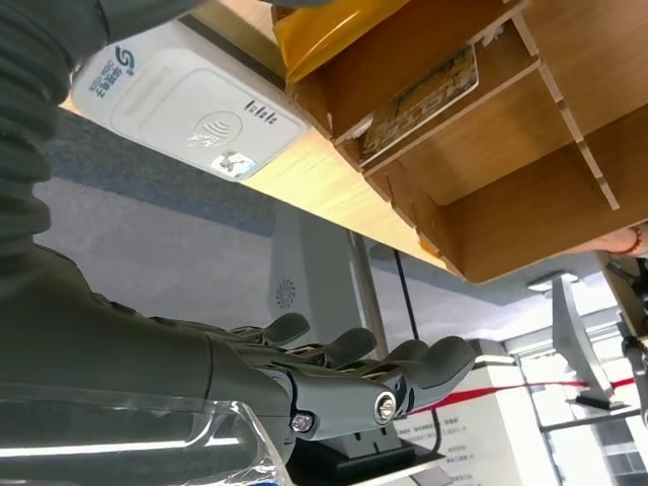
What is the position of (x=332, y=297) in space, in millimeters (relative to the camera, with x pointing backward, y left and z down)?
(-1332, -28, 166)

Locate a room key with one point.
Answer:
(418, 96)

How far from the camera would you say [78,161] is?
4.968ft

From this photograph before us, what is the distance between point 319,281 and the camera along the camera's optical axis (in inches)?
52.22

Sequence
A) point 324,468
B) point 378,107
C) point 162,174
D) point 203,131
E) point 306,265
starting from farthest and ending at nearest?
point 162,174 > point 306,265 > point 324,468 > point 203,131 > point 378,107

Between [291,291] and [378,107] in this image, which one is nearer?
[378,107]

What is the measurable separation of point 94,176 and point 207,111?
1.550 metres

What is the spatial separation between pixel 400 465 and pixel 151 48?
46.60 inches

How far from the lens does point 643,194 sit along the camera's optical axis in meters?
0.228

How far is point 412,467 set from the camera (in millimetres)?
1160

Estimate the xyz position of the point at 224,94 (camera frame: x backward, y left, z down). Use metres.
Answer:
(-0.252, 0.057, -0.085)

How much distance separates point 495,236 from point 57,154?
1575 millimetres

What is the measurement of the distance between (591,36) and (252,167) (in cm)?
21.8

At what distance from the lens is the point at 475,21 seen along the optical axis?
0.179 metres

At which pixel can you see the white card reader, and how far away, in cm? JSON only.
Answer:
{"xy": [190, 107], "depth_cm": 25.7}

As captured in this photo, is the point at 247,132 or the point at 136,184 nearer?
the point at 247,132

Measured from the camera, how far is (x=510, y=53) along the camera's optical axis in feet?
0.623

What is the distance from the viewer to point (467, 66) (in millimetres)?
164

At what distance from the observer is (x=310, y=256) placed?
1.349m
